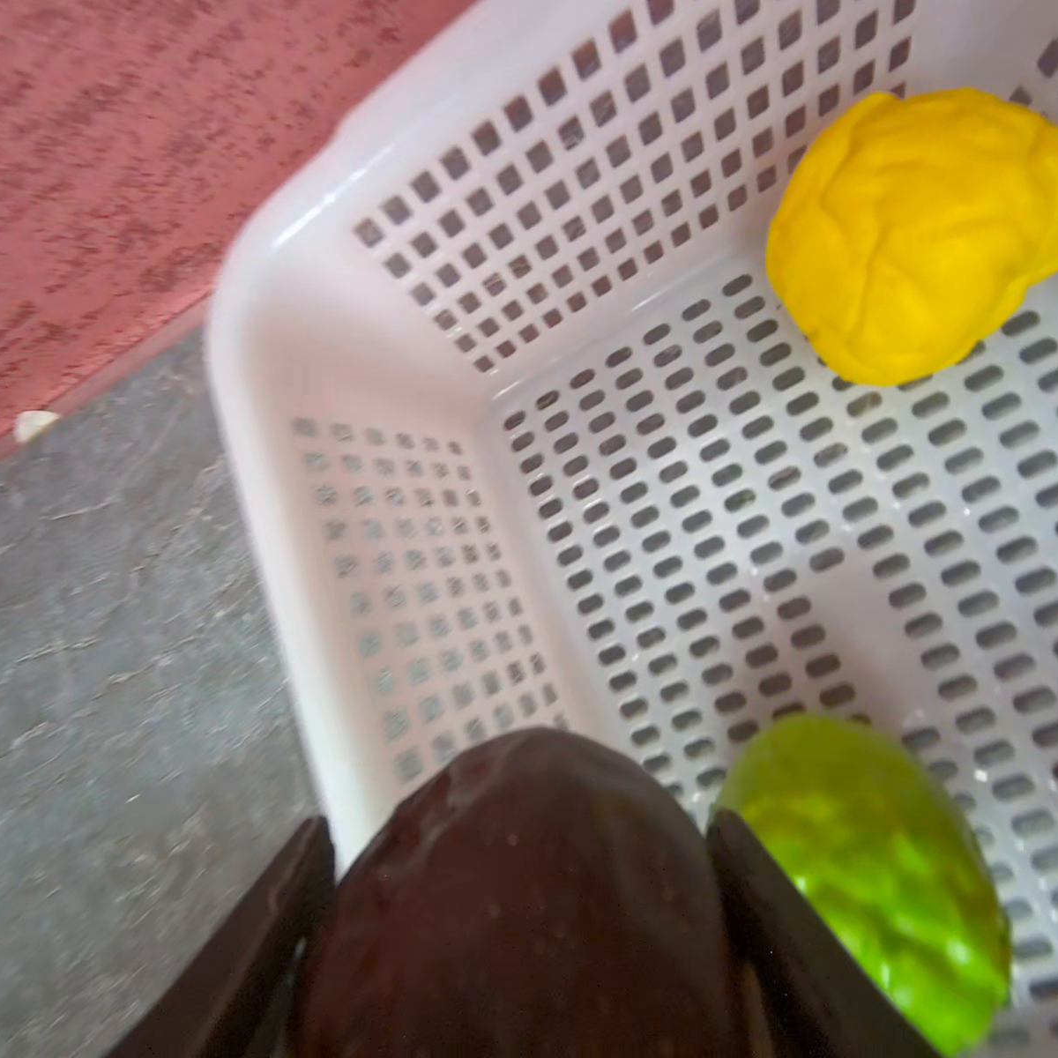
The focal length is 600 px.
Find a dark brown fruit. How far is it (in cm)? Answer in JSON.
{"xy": [522, 927], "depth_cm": 6.3}
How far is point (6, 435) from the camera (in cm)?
37.6
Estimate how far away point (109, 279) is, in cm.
31.4
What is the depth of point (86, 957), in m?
0.31
